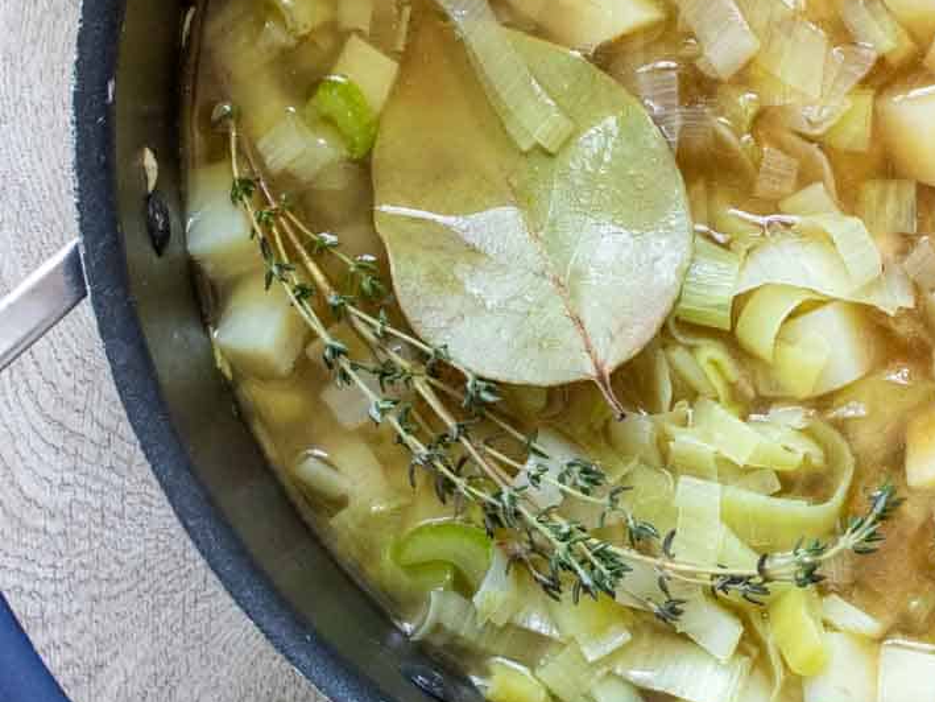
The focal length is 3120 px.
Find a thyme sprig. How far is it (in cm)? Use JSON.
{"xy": [487, 437], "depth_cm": 53.5}
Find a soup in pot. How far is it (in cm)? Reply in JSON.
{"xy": [813, 143], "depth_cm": 54.0}
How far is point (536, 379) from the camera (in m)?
0.530
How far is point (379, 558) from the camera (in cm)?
54.1
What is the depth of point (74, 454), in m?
0.558
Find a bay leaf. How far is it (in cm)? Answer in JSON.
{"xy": [525, 217], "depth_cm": 53.3}
